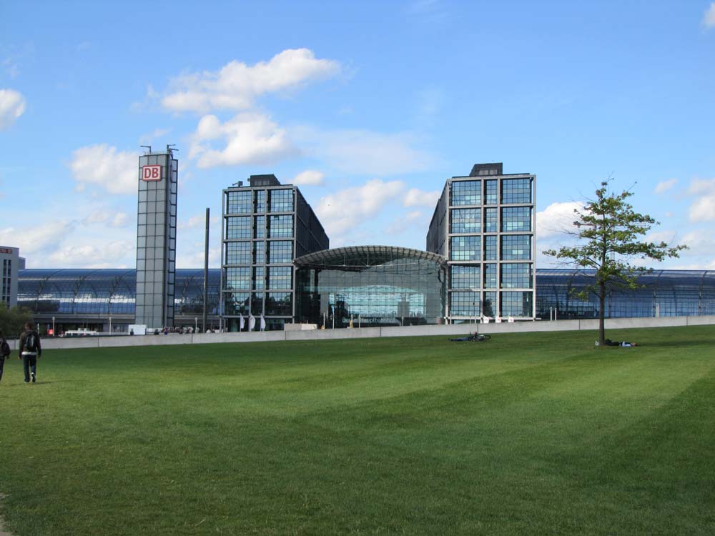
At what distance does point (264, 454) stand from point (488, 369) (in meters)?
15.1

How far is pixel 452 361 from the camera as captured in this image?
2862cm

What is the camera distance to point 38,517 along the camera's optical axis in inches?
294

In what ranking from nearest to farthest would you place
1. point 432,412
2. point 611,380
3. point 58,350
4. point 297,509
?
point 297,509, point 432,412, point 611,380, point 58,350

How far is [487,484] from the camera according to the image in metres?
9.09

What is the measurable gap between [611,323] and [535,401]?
44251 mm

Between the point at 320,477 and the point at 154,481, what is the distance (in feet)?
7.31

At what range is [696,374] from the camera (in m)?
21.7

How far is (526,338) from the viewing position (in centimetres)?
4972

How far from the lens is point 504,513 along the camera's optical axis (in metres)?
7.82

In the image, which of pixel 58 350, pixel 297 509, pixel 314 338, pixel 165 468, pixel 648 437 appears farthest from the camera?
pixel 314 338

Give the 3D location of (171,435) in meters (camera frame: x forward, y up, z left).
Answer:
(12.20, -3.03, 3.36)

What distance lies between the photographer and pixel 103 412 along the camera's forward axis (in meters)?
14.8

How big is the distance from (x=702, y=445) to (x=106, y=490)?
9.54 m

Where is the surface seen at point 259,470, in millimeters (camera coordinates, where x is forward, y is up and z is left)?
(9656, -2894, 1404)

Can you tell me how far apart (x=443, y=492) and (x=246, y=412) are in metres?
7.24

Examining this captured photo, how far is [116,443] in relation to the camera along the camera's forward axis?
11469 millimetres

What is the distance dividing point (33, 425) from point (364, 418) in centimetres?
648

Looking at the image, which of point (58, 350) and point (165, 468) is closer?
point (165, 468)

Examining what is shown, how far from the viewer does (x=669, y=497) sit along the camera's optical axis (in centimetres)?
857

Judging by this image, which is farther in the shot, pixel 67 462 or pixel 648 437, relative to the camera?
pixel 648 437

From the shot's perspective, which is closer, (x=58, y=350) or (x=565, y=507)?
(x=565, y=507)

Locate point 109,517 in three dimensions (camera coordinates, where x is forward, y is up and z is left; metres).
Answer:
(7.50, -2.77, 2.75)
